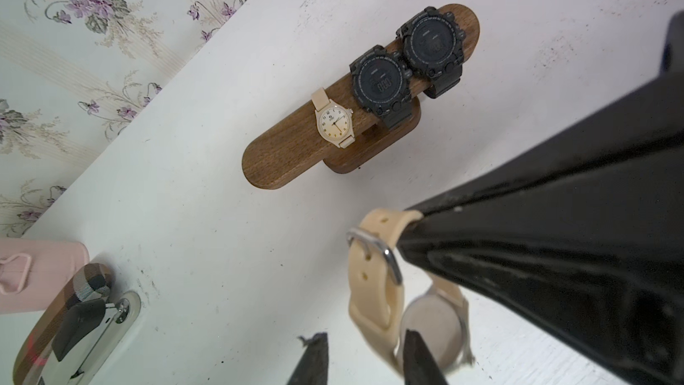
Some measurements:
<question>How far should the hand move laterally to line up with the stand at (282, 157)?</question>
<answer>Left by 3.1 in</answer>
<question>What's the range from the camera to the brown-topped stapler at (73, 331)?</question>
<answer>12.6 in</answer>
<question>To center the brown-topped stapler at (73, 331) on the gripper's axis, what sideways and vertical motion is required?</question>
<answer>Left by 13.2 in, then down by 7.6 in</answer>
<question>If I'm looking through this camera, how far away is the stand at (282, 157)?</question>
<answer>10.5 in</answer>
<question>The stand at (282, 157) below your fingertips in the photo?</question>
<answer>No</answer>
